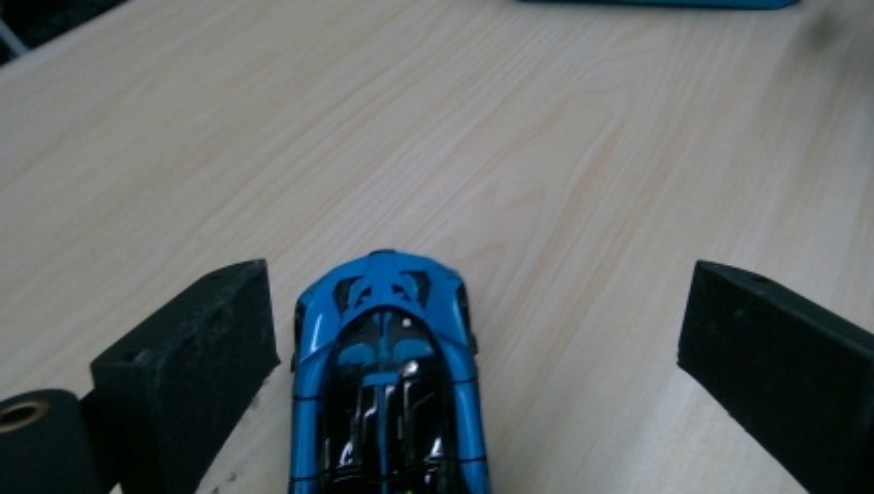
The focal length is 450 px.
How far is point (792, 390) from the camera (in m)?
0.070
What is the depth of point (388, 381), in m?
0.146
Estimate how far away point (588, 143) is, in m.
0.243
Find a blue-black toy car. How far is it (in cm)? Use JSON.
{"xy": [386, 427], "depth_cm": 13.8}
